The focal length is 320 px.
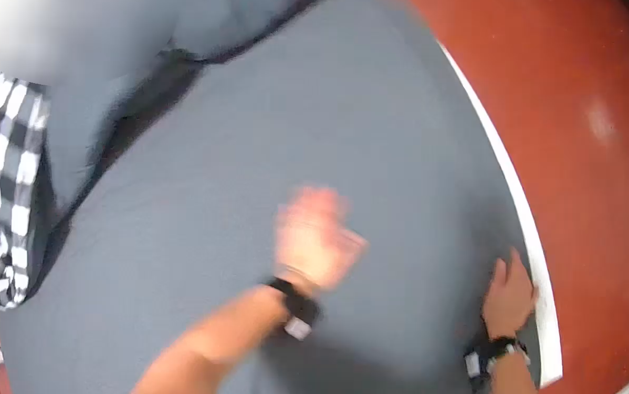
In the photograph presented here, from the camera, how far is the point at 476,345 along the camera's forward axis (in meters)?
0.417

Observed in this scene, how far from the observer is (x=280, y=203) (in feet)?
1.688

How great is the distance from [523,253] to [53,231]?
1.028 m

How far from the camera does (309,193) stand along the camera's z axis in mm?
498

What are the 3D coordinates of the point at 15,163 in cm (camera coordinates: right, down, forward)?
(-58.5, -8.6, 43.6)

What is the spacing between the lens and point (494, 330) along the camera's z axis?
41.5 centimetres

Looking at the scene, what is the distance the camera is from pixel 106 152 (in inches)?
22.56

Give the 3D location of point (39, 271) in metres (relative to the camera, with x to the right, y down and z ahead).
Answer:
(-0.717, 0.187, 0.604)

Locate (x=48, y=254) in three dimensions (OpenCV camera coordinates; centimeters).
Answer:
(-66.9, 13.7, 60.5)

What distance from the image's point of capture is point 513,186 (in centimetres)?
54.6

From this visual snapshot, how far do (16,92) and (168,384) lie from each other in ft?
2.185

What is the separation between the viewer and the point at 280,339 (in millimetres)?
435

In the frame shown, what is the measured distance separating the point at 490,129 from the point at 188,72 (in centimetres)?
59.3

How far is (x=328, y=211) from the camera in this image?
0.483 meters

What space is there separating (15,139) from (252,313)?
0.590m

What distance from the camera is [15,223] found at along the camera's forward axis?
18.16 inches

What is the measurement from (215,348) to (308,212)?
0.834 feet
